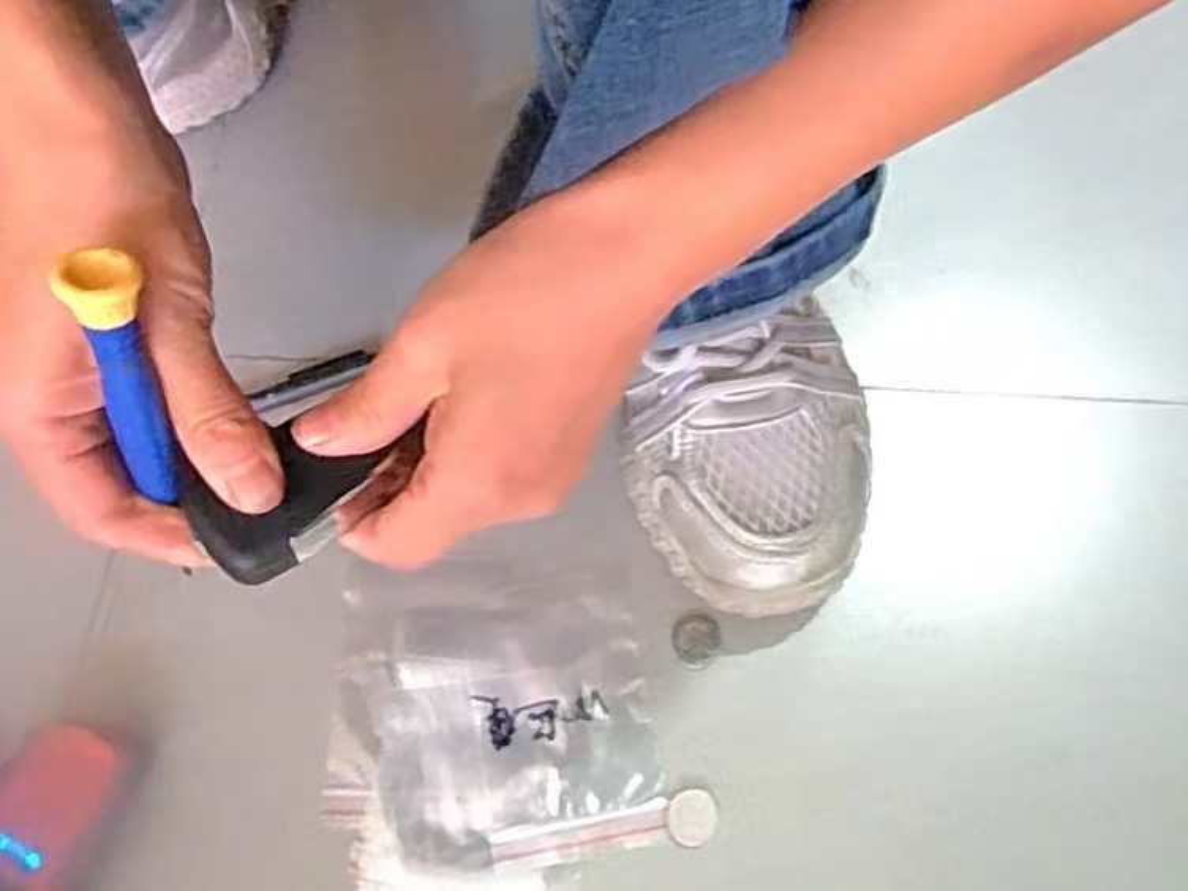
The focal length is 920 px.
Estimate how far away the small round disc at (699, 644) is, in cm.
37.1
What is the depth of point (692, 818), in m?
0.35
